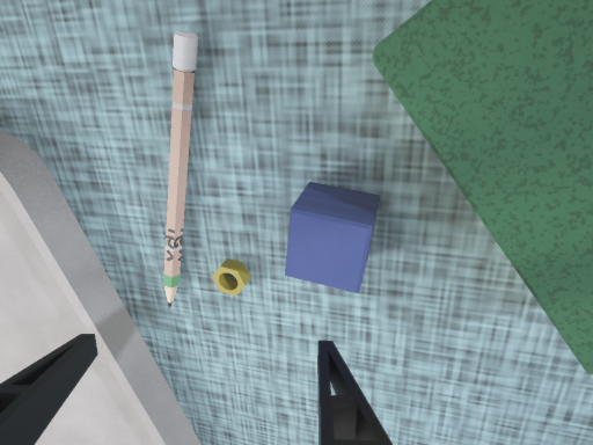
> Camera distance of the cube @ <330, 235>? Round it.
13 centimeters
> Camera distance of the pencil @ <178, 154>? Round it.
15 centimeters
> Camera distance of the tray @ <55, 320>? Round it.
22 centimeters
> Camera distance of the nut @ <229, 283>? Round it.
18 centimeters
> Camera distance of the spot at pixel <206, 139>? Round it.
15 centimeters
